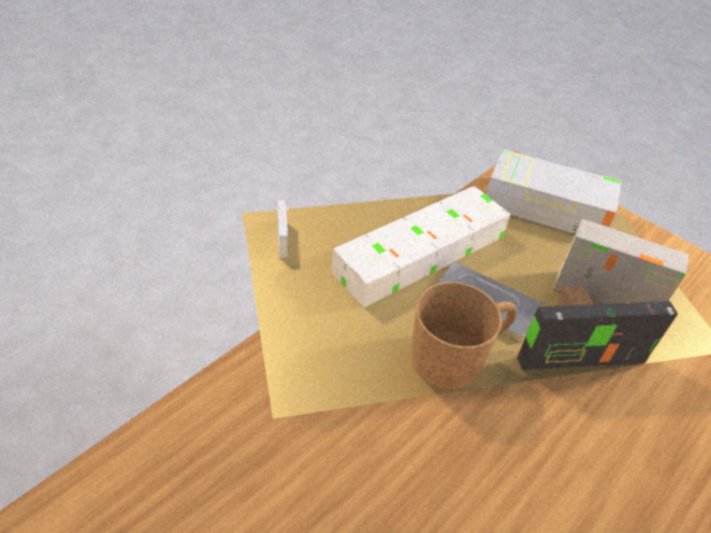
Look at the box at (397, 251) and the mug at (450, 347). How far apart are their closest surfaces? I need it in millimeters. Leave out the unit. 66
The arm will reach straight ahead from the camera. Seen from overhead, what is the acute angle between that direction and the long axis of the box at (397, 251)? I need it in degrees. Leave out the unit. 50
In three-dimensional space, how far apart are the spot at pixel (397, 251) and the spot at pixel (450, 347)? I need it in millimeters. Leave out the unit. 171
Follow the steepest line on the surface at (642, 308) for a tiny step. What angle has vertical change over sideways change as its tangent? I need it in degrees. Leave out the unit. 1
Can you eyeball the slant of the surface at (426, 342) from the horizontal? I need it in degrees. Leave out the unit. 87
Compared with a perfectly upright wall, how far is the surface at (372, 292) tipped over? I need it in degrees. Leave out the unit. 0
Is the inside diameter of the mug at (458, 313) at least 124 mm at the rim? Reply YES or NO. NO.
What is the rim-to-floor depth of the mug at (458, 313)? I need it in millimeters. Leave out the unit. 73
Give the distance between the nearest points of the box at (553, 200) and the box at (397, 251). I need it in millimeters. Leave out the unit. 21
